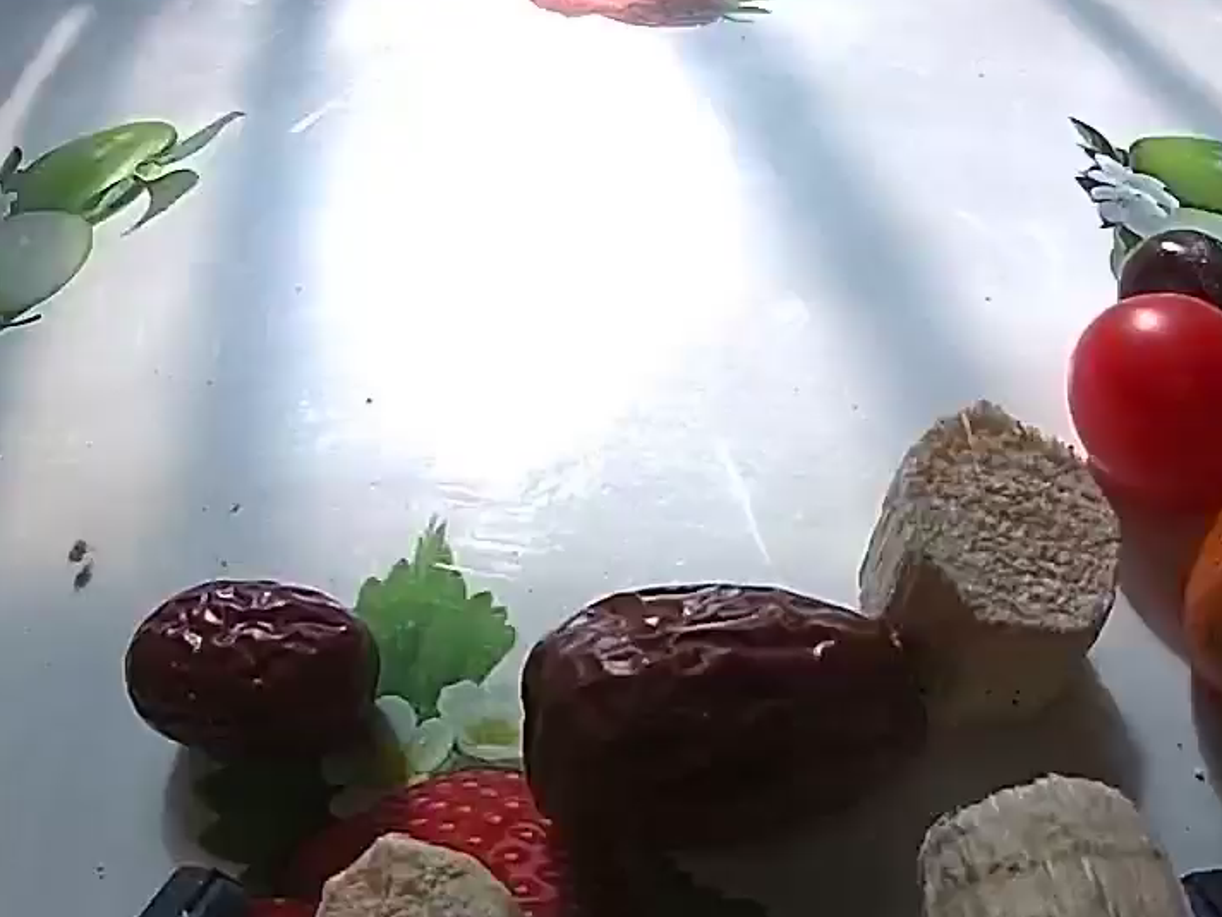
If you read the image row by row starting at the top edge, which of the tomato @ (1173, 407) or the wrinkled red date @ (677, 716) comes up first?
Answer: The tomato.
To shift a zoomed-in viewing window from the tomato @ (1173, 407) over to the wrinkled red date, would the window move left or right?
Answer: Left.
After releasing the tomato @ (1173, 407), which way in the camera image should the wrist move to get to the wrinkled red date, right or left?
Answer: Left.
